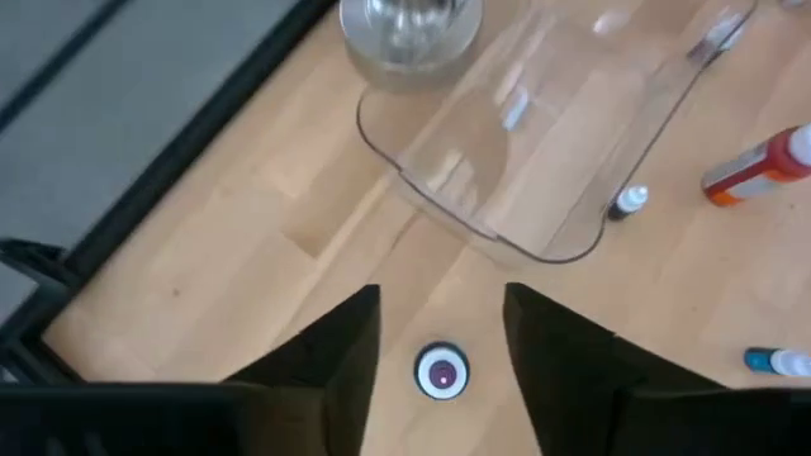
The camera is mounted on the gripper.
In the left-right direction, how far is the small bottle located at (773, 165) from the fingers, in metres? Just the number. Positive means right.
0.239
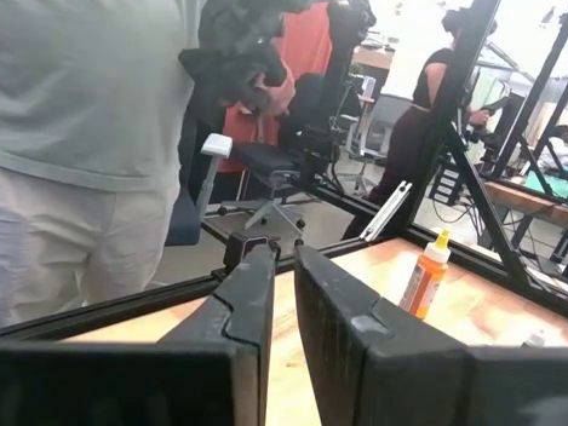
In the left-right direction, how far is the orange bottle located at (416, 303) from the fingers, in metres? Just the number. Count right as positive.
0.189
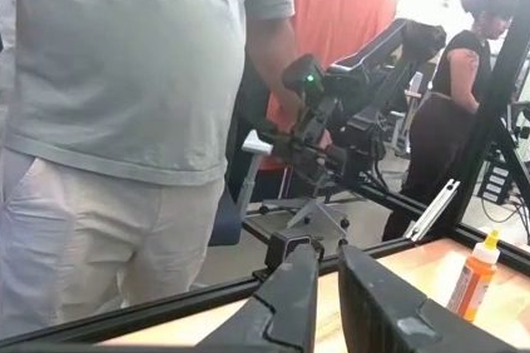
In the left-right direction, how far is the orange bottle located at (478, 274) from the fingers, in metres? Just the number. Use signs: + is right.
0.199
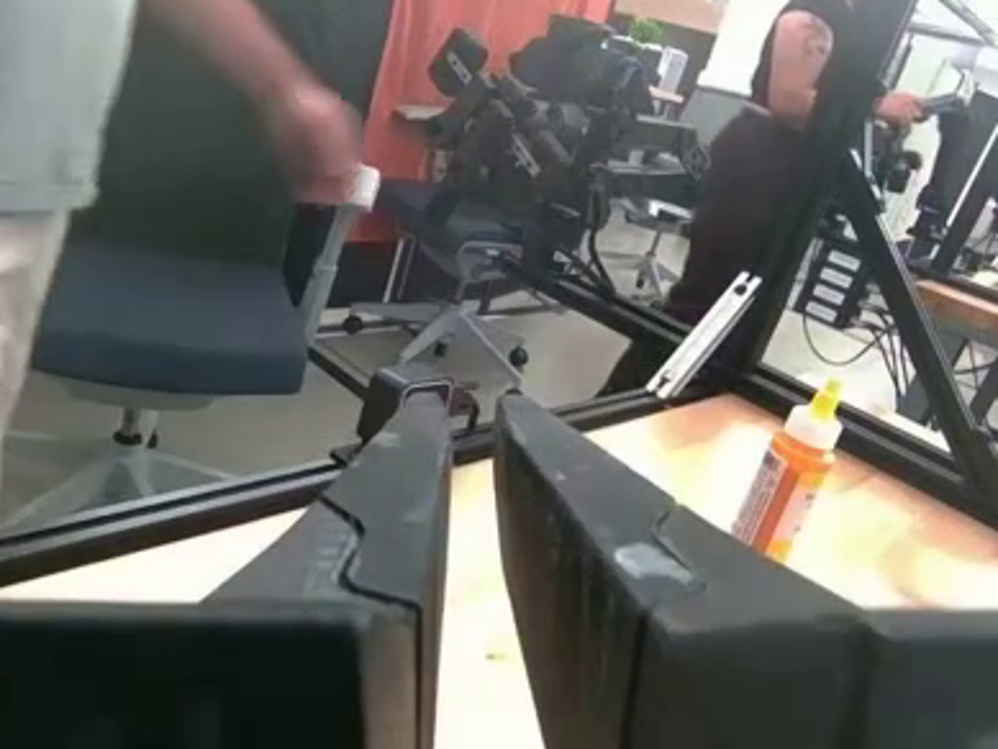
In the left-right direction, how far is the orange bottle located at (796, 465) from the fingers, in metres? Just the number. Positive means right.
0.207
